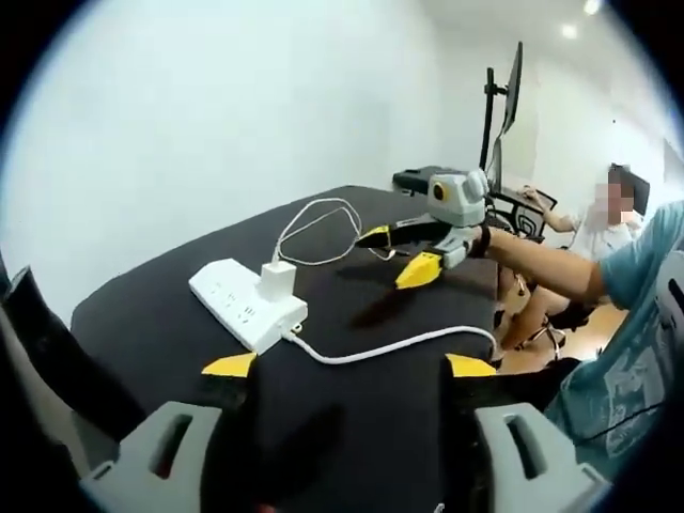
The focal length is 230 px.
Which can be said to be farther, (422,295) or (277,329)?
(422,295)

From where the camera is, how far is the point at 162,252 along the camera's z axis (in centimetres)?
45.0

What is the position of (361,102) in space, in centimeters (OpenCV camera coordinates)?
(7.6, -74.5, 90.6)

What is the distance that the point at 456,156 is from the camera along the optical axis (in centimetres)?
217.7

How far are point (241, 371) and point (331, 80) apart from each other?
3.221 ft

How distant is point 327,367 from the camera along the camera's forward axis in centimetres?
24.6

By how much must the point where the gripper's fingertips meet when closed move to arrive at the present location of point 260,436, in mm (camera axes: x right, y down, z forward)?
(-82, 128, 34)

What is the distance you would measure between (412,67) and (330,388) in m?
1.852

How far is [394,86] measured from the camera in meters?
1.079

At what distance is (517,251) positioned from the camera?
28.2 centimetres

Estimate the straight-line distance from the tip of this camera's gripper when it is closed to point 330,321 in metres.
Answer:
0.195

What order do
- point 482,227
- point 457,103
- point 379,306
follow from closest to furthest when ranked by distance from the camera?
1. point 482,227
2. point 379,306
3. point 457,103

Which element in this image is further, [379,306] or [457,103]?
[457,103]

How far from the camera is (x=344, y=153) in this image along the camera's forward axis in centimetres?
95.3

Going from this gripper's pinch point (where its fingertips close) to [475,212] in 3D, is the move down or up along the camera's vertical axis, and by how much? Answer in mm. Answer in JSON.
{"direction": "up", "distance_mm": 109}

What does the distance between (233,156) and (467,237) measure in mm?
610

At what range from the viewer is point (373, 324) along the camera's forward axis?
310 millimetres

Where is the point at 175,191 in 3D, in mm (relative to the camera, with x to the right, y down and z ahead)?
(-430, -163, 434)

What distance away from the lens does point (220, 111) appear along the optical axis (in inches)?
17.47

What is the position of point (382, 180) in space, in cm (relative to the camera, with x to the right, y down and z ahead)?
(22.2, -47.1, 132.8)

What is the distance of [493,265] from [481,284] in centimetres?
10.9

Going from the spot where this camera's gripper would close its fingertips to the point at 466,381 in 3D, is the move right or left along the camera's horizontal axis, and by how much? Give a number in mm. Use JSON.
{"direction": "right", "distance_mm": 53}

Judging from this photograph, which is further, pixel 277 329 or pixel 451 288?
pixel 451 288

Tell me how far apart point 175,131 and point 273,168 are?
354 millimetres

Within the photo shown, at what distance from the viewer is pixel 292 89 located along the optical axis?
0.593 metres

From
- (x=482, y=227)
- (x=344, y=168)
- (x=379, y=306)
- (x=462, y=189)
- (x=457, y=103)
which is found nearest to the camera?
(x=462, y=189)

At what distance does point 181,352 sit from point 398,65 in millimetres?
1656
